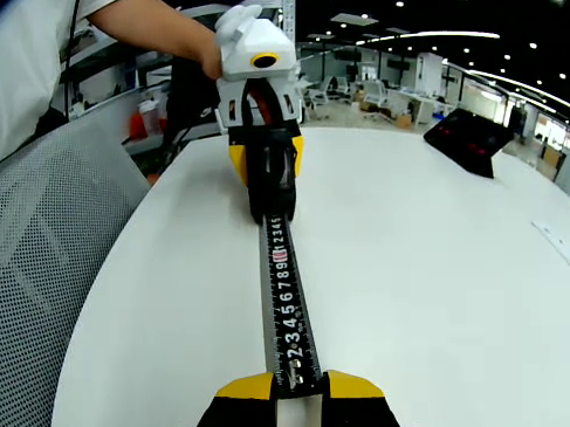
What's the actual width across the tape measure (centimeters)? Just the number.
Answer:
3
